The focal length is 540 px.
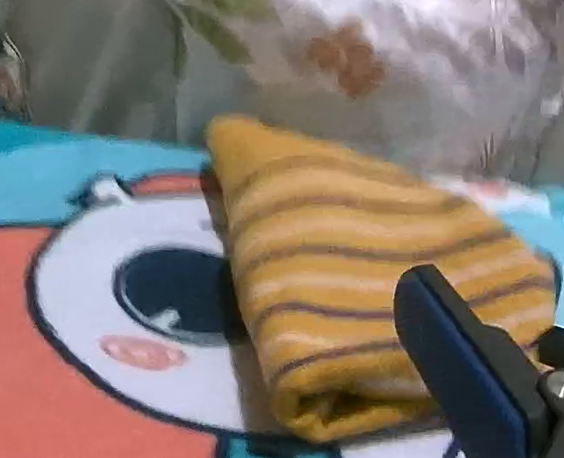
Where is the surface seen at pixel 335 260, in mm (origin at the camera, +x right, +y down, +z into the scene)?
(31, 18, 311)

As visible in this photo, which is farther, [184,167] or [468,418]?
[184,167]

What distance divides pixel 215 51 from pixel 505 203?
0.345 metres

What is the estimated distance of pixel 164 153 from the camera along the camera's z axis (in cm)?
50.6

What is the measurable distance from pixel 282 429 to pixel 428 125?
0.385 metres

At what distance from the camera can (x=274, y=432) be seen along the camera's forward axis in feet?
0.874

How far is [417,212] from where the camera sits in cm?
37.1

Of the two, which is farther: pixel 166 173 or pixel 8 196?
pixel 166 173

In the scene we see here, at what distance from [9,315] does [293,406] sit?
6.59 inches

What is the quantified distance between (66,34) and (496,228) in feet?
1.441

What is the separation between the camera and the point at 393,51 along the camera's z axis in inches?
19.65

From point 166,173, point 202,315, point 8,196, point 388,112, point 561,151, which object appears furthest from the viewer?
point 561,151

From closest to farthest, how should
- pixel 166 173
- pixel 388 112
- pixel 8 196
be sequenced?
pixel 8 196
pixel 166 173
pixel 388 112

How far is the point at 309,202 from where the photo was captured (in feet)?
1.119

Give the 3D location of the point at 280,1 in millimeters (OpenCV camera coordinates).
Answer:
(3, -204, 459)

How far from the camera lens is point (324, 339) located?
25.6 centimetres

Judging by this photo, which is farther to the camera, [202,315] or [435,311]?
[202,315]

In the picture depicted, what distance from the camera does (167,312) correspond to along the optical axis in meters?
0.323

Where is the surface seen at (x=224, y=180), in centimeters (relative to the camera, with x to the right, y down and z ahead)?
(-4.4, -3.7, 40.5)

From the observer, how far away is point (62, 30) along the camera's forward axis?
1.595 ft

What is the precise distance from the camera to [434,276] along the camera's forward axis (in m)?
0.113

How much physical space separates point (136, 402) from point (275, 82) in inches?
13.34

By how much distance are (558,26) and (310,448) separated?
0.525m
